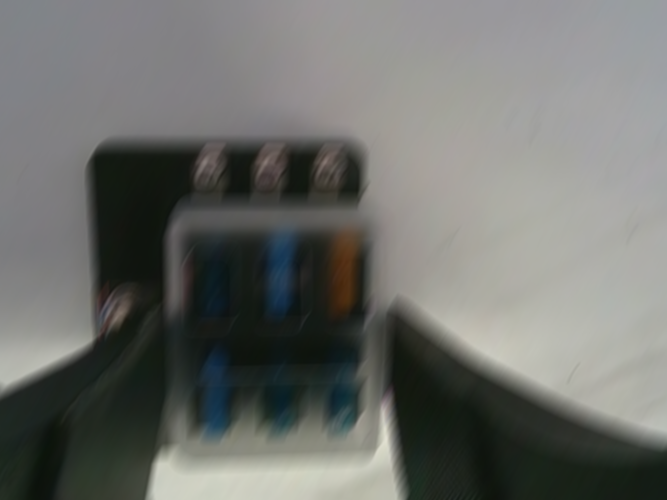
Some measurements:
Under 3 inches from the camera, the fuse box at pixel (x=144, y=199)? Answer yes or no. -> No.
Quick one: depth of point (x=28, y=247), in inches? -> 6.1 inches.
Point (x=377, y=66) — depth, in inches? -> 6.5 inches.
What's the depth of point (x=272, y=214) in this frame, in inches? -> 5.5 inches.
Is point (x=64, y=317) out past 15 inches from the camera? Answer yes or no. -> No.
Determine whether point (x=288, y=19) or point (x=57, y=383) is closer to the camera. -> Point (x=57, y=383).
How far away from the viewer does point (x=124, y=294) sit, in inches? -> 6.3 inches.
